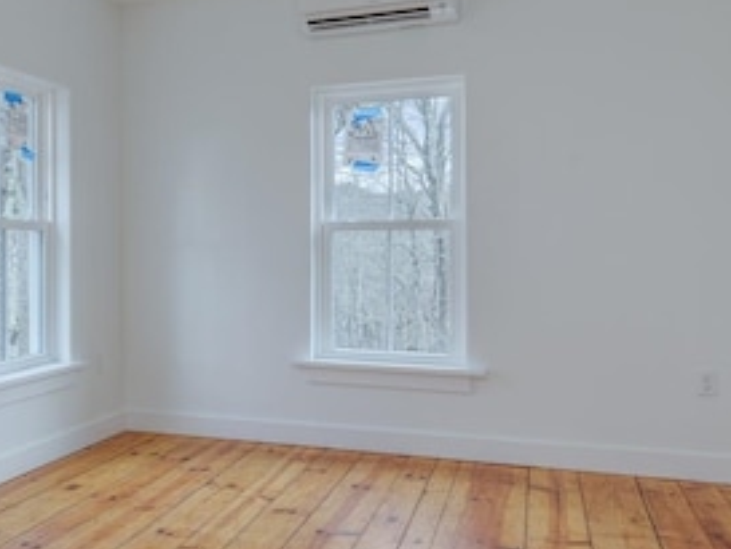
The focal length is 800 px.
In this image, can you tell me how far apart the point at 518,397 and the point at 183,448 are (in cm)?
174

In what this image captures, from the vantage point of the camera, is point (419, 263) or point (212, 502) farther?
point (419, 263)

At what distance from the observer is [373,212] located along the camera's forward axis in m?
4.38

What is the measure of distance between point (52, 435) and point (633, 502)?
2.68 metres

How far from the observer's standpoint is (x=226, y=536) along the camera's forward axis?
2.95 metres

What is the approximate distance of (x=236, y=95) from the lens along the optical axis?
4432mm

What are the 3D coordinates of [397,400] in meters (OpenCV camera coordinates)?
(0.14, 0.66, 4.28)

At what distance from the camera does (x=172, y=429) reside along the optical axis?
4.56 metres

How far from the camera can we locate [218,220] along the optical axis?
4.47 meters

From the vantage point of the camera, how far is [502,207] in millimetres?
4151

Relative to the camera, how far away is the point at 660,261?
4030mm

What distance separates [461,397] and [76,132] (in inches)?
95.9

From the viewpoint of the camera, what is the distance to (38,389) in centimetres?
372

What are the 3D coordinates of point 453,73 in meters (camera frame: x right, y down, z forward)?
(0.40, -1.00, 4.18)

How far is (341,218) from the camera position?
443cm

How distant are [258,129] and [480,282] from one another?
4.71 ft

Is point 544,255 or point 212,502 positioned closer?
point 212,502

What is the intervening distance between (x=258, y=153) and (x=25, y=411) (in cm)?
186

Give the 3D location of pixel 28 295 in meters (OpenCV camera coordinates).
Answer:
(-1.74, 0.11, 3.89)

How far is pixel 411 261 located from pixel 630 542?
1739 millimetres

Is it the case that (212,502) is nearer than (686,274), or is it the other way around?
(212,502)
